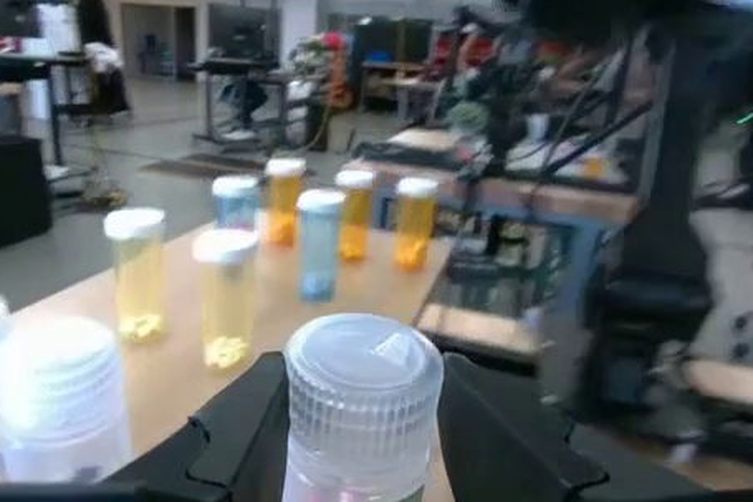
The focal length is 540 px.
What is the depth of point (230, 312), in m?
0.239
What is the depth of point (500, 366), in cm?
52.0
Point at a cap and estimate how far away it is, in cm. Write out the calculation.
Position in the image: (129, 224)
Opposite edges: (105, 223), (163, 223)
Apparent span = 163 − 105 = 58 px
Real span ≈ 2.6 cm
Depth = focal length × real span ÷ apparent span = 540 × 2.6 ÷ 58 = 24.2 cm
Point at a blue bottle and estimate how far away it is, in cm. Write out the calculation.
Position in the image: (321, 201)
Opposite edges: (321, 189), (321, 300)
Apparent span = 300 − 189 = 111 px
Real span ≈ 6.5 cm
Depth = focal length × real span ÷ apparent span = 540 × 6.5 ÷ 111 = 31.6 cm
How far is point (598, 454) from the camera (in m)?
0.066
